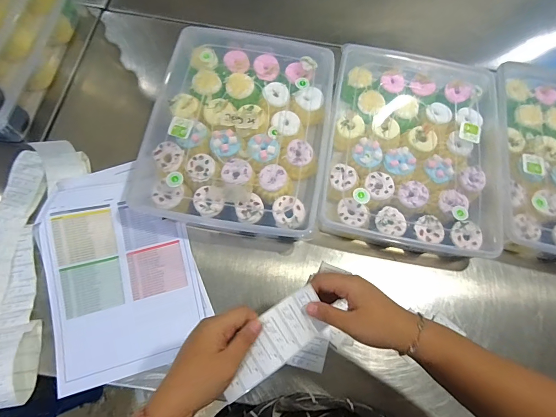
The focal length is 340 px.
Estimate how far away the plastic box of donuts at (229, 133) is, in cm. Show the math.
Edge pixels: (253, 33), (218, 230)
Real size ≈ 34.9 cm
Size in pixels = √((253 - 218)² + (230 - 33)²) = 200 px
Distance = focal length × real size / size in pixels = 340 × 34.9 / 200 = 59.3 cm
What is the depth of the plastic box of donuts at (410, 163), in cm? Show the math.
Edge pixels: (412, 54), (412, 252)
Real size ≈ 35.2 cm
Size in pixels = 252 - 54 = 198 px
Distance = focal length × real size / size in pixels = 340 × 35.2 / 198 = 60.4 cm
